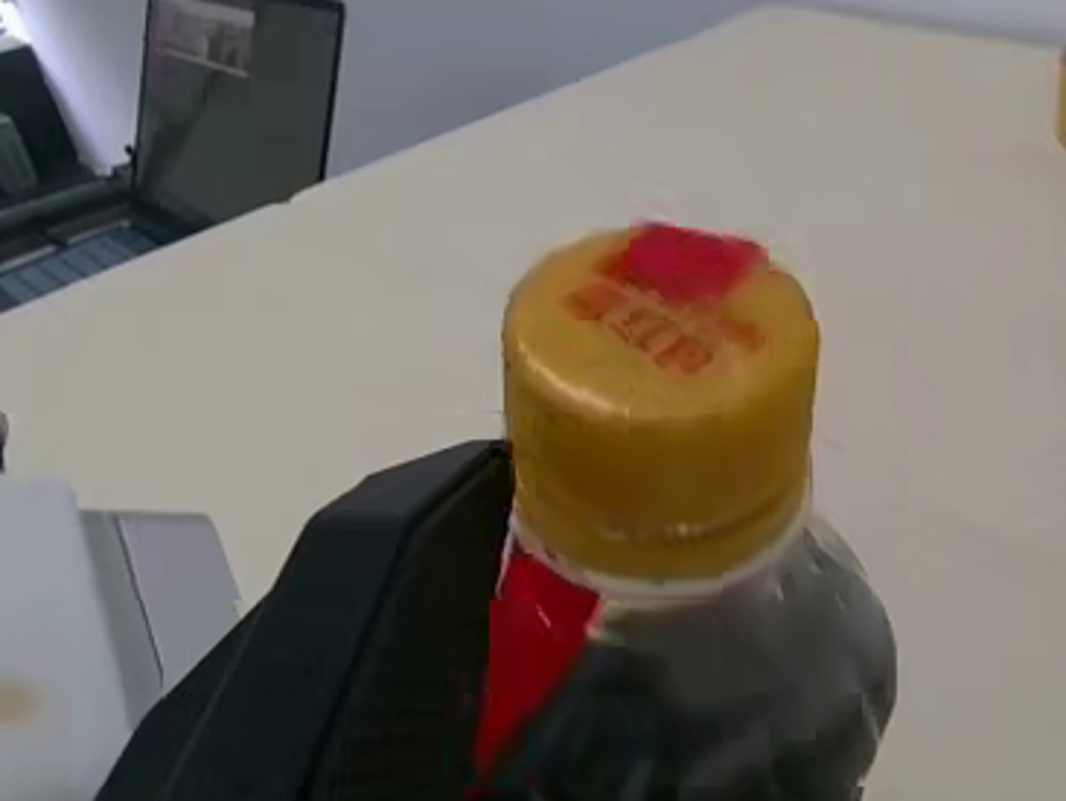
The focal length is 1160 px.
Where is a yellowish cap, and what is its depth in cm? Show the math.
Pixel: (659, 394)
Edges: (505, 404), (814, 404)
Apparent size = 814 − 505 = 309 px
Real size ≈ 2.5 cm
Depth = focal length × real size / apparent size = 1160 × 2.5 / 309 = 9.4 cm
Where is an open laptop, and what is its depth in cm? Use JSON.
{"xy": [231, 91], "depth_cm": 92.3}
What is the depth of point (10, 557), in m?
0.103
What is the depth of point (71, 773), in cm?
8.7
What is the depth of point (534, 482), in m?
0.094
